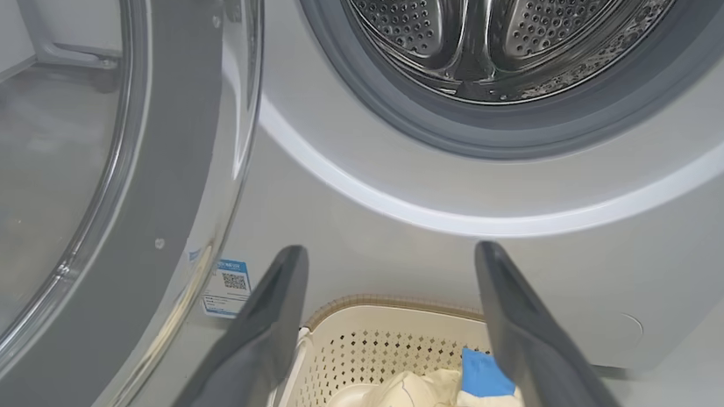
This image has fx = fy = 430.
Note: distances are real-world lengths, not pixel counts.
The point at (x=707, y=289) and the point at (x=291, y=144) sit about 406 mm from each other.
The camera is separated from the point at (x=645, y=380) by 496 mm.
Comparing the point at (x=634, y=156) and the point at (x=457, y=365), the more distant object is the point at (x=457, y=365).
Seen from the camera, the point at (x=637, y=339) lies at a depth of 463 mm.
